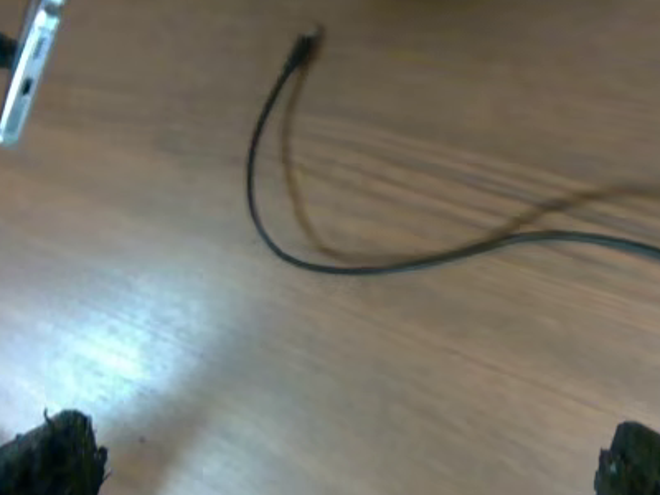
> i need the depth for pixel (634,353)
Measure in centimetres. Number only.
24.5
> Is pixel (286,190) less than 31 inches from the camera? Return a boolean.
True
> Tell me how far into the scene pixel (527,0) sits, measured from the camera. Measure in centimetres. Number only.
26.8
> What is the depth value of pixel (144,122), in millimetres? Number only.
400
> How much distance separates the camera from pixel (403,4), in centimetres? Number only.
30.1
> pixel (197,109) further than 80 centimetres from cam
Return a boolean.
False
